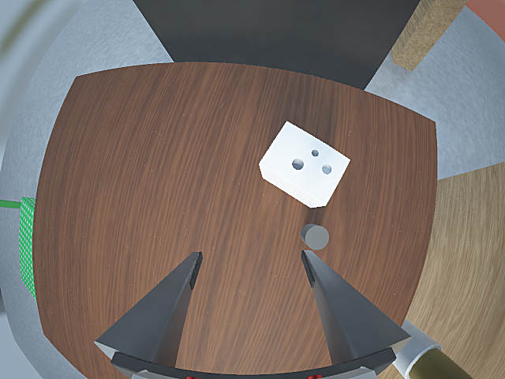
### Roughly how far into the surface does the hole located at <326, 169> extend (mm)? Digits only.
8

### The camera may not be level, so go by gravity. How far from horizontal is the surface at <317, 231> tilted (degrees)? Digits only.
0

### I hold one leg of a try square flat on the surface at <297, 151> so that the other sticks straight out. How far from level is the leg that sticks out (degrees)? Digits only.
90

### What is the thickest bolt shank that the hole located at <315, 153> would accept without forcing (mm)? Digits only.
7

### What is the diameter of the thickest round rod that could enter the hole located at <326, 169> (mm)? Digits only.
9

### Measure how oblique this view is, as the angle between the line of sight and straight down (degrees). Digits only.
9

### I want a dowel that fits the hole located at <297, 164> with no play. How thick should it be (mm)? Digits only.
11

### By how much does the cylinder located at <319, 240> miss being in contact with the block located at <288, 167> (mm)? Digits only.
20

